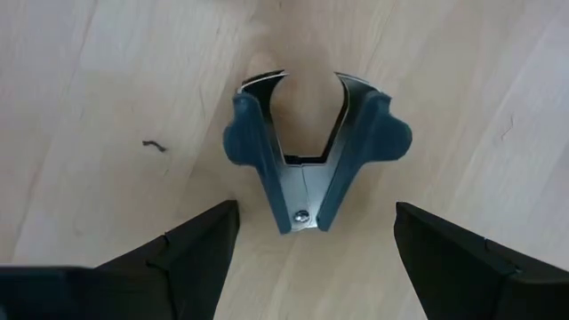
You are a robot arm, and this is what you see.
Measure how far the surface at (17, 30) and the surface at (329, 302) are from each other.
Somewhere around 14.2 cm.
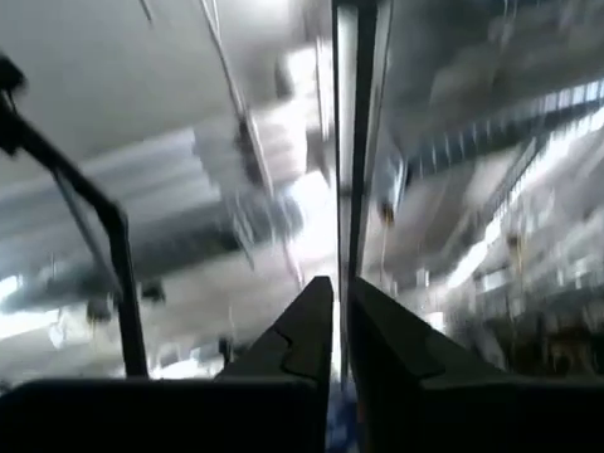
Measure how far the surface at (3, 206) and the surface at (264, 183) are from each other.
Somewhere around 95.7 cm.
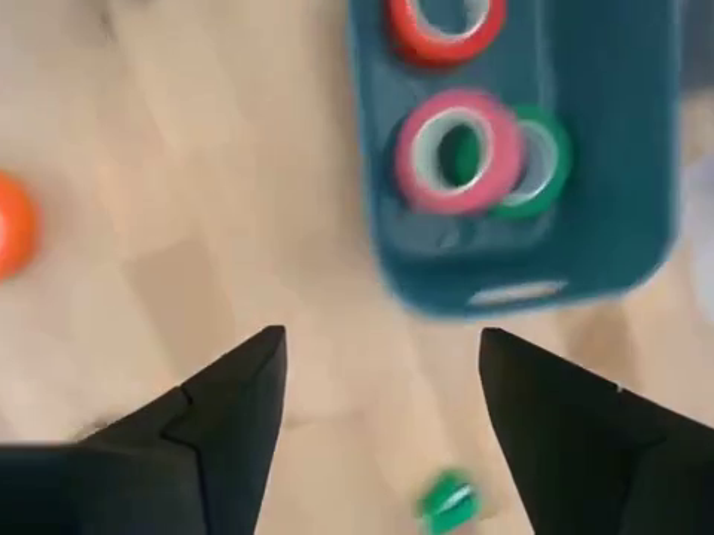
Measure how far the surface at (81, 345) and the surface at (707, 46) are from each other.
Somewhere around 42.2 cm.
